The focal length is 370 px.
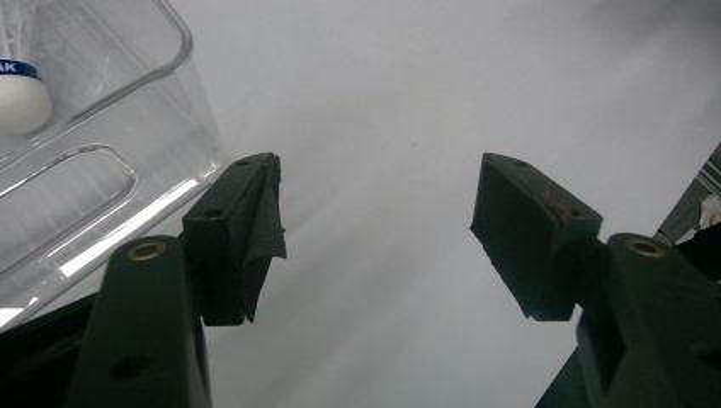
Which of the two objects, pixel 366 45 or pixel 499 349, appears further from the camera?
pixel 366 45

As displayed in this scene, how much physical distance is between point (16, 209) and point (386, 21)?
7.93 inches

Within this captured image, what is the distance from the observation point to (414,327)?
0.165m

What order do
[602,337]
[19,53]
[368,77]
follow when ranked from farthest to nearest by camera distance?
[368,77]
[19,53]
[602,337]

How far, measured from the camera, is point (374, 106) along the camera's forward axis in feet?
0.641

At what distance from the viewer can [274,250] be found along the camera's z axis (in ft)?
0.290

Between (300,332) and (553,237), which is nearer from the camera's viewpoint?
(553,237)

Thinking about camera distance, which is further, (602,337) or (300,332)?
(300,332)

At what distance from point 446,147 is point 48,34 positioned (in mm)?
203

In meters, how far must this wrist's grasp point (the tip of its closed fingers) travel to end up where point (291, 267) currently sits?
0.074

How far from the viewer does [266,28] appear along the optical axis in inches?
7.83

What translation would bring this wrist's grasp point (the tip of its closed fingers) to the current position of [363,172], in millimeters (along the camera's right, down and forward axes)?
(-4, -11, 75)

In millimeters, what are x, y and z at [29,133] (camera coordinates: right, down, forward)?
(-145, -31, 161)

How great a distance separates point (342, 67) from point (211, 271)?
0.153 metres

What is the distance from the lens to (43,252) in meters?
0.148

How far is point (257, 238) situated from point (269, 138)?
103 mm

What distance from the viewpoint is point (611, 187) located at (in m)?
0.206

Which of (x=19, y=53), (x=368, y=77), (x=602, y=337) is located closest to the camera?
(x=602, y=337)

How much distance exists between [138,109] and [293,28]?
0.090 m

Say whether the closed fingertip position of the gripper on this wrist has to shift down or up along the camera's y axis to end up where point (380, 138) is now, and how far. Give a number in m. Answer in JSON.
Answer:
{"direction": "up", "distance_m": 0.029}

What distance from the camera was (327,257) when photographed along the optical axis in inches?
6.61

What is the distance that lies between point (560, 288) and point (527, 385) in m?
0.112

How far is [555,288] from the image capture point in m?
0.081

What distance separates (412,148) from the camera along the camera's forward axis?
0.192 m

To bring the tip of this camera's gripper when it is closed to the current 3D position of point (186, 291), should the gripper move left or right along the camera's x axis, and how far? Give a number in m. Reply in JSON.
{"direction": "left", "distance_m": 0.035}

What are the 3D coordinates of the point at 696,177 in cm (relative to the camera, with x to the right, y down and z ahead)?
(20.6, -1.6, 22.4)

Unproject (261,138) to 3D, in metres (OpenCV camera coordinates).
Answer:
(-0.049, -0.032, 0.179)
